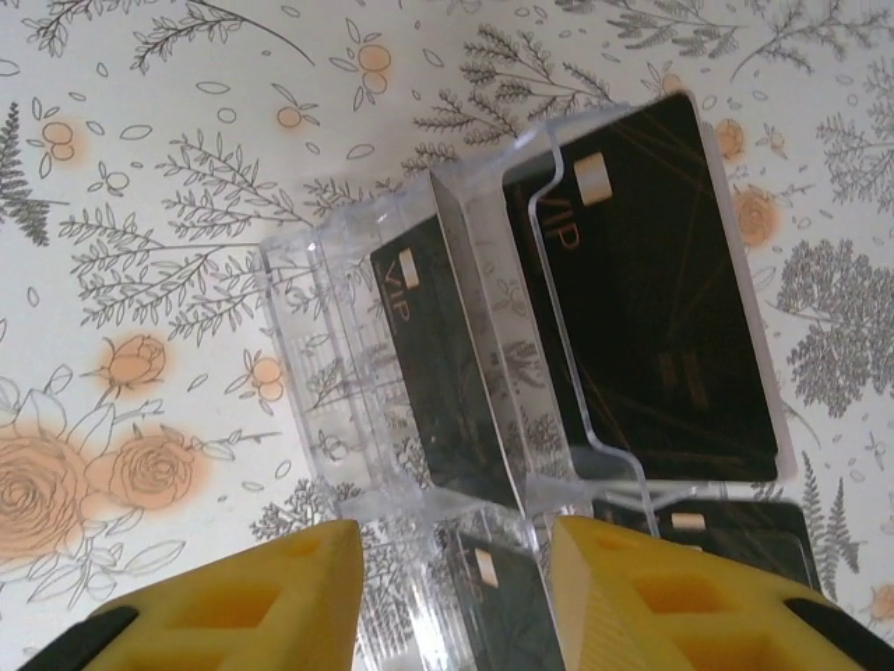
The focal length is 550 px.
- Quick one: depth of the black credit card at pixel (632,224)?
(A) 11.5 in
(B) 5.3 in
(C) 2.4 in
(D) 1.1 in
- B
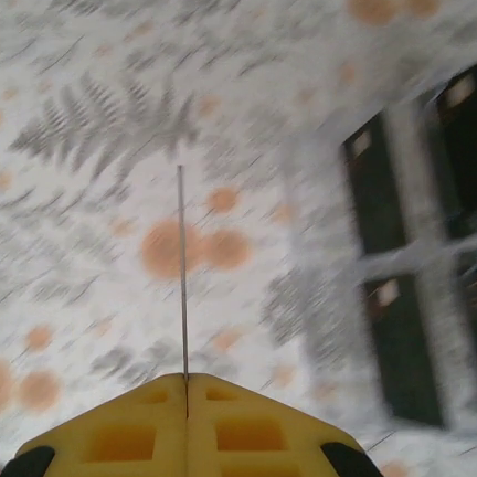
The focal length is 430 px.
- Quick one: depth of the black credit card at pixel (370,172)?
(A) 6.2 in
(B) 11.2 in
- B
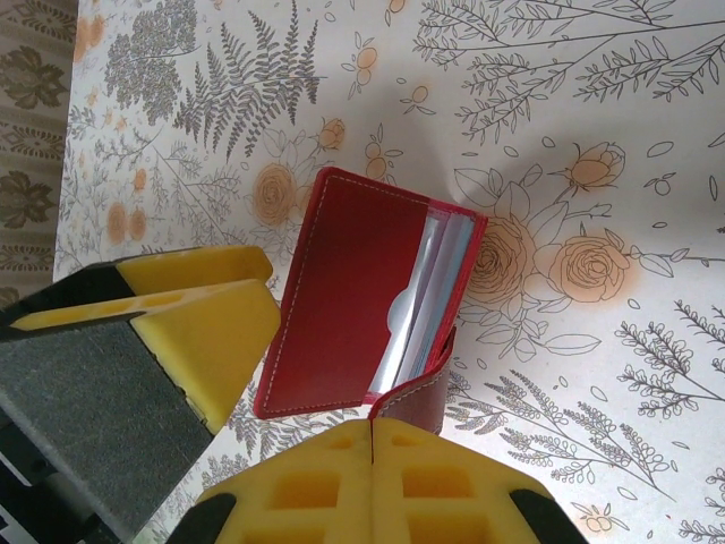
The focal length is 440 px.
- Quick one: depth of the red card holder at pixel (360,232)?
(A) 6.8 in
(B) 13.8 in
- A
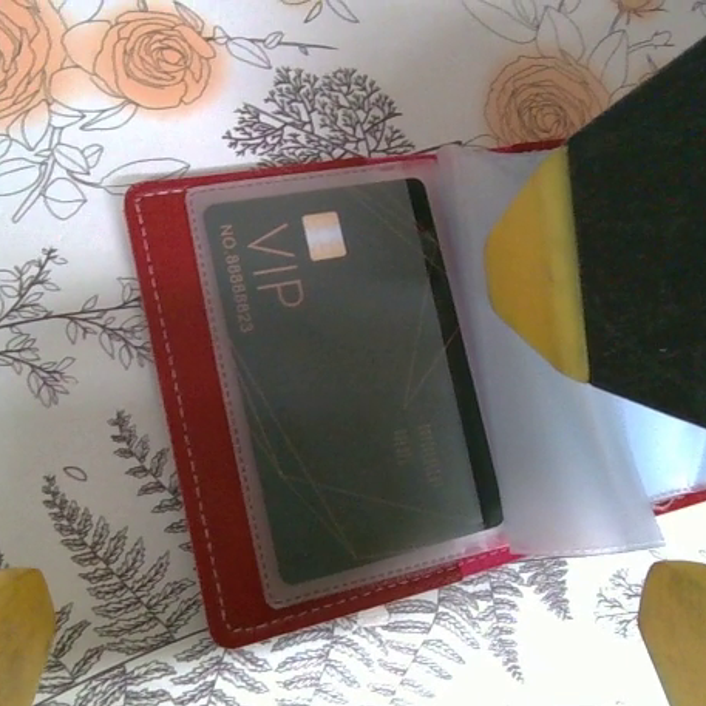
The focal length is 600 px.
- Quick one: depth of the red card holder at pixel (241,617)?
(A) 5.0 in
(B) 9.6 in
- A
